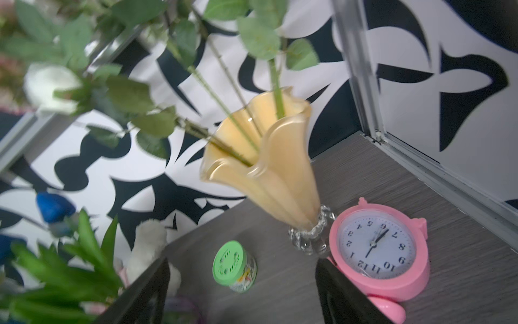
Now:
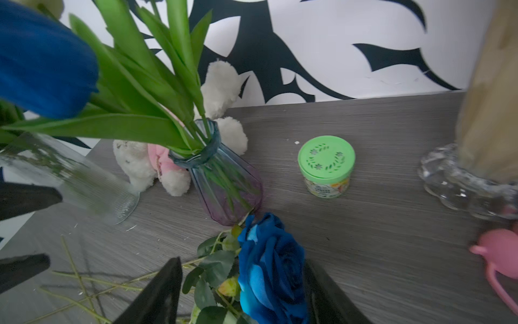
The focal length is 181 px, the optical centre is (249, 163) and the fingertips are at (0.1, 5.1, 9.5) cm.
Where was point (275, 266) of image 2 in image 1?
out of view
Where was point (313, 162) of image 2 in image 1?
[222, 270]
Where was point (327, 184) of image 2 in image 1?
[236, 281]
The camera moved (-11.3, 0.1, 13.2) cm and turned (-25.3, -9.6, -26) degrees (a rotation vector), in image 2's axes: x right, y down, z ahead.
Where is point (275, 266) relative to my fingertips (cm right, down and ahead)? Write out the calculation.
Same point in image 1: out of view, so can't triangulate
Depth by eye ≈ 14.4 cm
Right of the camera ≈ 2.1 cm
Down from the camera ≈ 7.7 cm
Offset = (right, down, depth) − fingertips = (2.1, 7.7, 14.4) − (0.1, 5.1, 9.5) = (2.0, 2.6, 4.9) cm
If I closed now, would that point be between the fingertips? no
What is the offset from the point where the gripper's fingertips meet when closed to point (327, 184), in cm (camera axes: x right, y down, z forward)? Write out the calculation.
Same point in image 1: (236, 281)
Lens distortion: small
Corrected for the turn = (236, 281) rotated by (25.3, 9.6, 26) degrees = (239, 181)
Parallax in x = 239 − 327 = -88 px
Pixels from centre = 239 − 249 = -10 px
Depth = (focal length × move right − pixels from centre × move ahead) ÷ parallax = (181 × (-11.3) − (-10) × 13.2) ÷ (-88) = (-2045.3 − (-132)) ÷ (-88) = -1913.3 ÷ (-88) = 21.7 cm
Right of the camera ≈ 9.5 cm
Down from the camera ≈ 2.4 cm
Offset = (right, down, depth) − fingertips = (9.5, 2.4, 21.7) − (0.1, 5.1, 9.5) = (9.4, -2.7, 12.2) cm
If I closed now, would that point be between the fingertips? no
